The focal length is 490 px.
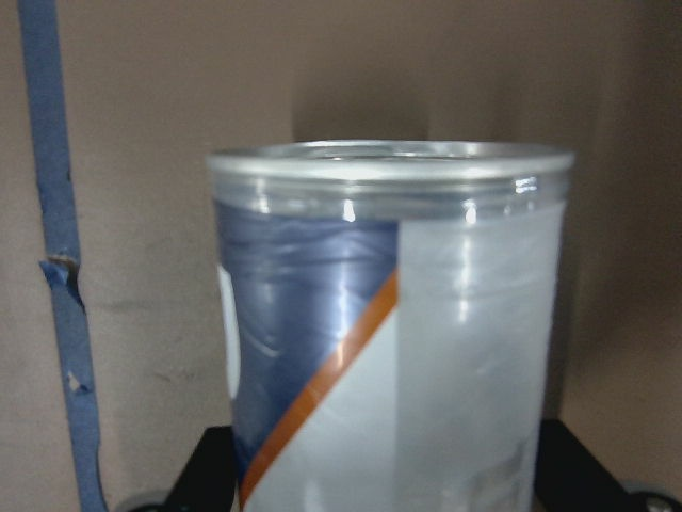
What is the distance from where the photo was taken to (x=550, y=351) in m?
0.17

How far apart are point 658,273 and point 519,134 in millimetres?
67

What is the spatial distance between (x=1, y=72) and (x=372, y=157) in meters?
0.11

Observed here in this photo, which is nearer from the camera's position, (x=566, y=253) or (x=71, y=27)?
(x=71, y=27)

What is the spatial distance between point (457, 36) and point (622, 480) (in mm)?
167

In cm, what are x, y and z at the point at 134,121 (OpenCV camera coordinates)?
(-6.1, -3.8, 14.1)

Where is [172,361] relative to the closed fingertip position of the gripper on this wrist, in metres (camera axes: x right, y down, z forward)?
(-0.068, -0.025, 0.001)

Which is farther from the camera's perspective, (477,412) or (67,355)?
(67,355)

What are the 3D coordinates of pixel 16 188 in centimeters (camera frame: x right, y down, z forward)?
(-9.7, -1.9, 14.4)

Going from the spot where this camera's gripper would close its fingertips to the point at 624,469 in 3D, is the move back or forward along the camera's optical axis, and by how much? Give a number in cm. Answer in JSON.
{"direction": "forward", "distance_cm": 2.0}

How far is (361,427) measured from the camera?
0.376ft

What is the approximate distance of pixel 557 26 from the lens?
5.49 inches

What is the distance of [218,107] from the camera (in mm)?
141

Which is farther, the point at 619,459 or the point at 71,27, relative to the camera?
the point at 619,459

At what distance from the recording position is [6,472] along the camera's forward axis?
169mm

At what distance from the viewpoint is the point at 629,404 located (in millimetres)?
173

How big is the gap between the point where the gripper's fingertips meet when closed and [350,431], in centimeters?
5.1

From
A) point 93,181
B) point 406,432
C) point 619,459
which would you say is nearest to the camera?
point 406,432

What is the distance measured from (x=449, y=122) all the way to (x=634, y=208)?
0.07 metres

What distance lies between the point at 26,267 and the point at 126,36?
0.08 meters

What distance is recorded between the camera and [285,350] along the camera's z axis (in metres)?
0.12

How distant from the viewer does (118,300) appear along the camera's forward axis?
15.5cm

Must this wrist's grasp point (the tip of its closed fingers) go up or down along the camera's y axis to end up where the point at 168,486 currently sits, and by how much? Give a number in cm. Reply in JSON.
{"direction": "down", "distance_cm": 2.3}

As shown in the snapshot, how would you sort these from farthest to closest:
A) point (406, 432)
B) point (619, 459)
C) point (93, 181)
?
point (619, 459)
point (93, 181)
point (406, 432)

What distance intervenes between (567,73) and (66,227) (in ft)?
0.51

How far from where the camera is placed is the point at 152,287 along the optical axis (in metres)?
0.15

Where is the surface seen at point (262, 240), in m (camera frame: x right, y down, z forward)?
(-0.022, -0.003, 0.127)
